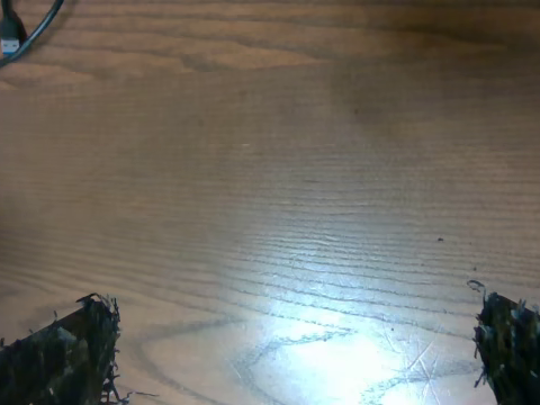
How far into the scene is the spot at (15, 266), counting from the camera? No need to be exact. about 13 inches
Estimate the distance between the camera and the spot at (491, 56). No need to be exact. about 8 inches
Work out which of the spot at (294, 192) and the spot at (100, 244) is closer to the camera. the spot at (294, 192)
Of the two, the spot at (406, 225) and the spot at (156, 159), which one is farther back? the spot at (156, 159)
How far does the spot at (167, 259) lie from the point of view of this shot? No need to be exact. about 11 inches
